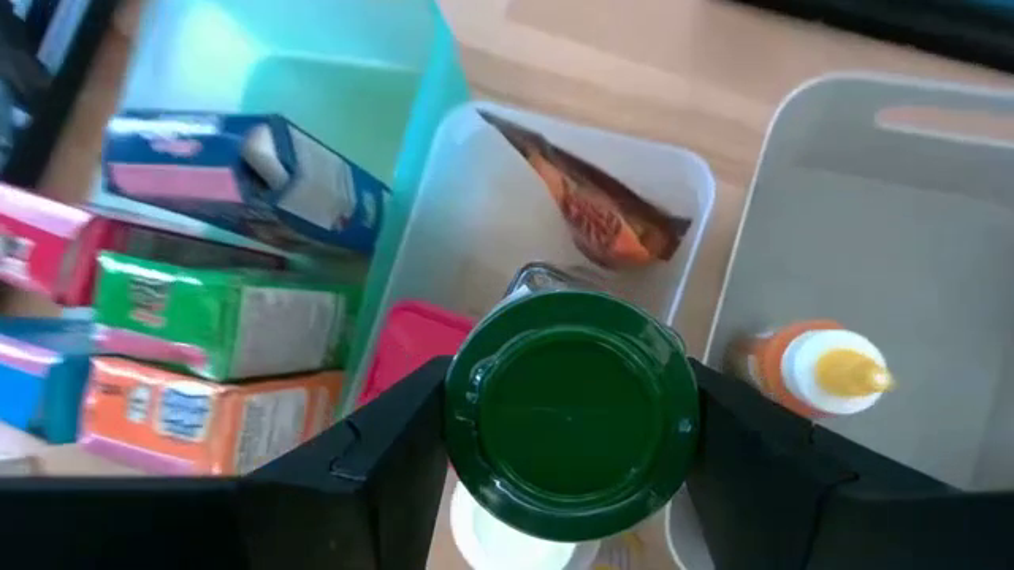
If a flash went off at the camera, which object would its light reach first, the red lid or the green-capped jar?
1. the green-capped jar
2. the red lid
1
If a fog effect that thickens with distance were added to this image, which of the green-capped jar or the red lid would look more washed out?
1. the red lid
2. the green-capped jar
1
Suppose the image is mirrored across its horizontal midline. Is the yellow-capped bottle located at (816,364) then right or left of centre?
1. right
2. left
1
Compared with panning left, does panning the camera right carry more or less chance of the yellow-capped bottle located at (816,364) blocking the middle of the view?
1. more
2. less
1
